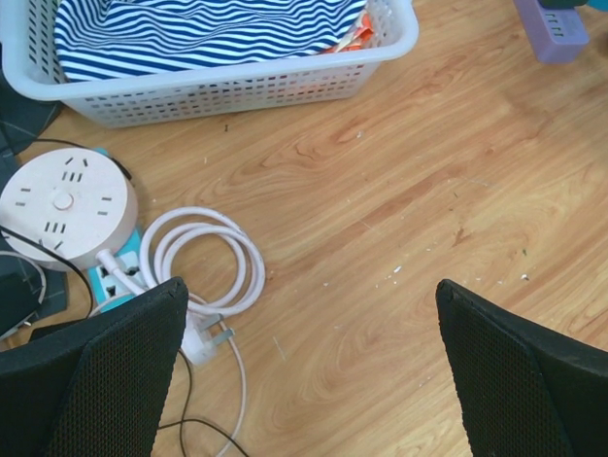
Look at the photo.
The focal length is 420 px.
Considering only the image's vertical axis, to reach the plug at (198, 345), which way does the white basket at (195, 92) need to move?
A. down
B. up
A. down
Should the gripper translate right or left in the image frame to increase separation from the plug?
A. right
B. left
A. right
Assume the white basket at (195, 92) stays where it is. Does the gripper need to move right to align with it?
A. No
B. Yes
A. No
